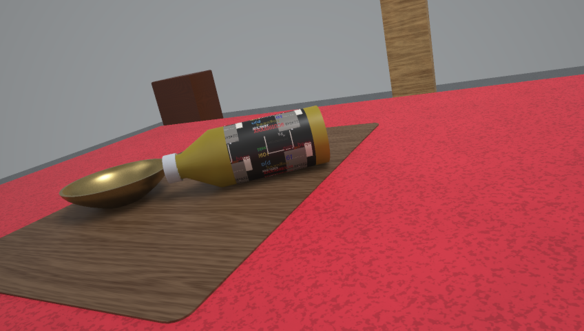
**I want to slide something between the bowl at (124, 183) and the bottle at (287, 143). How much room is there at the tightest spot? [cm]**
0.7

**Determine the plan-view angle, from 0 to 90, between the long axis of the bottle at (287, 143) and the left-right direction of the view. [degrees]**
8

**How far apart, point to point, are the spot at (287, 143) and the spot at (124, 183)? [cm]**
22.2

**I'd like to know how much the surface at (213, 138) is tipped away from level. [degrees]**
38

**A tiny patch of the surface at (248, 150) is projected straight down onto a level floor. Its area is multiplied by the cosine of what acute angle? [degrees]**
77

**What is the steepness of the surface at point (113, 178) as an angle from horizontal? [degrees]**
42

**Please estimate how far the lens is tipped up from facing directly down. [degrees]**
74

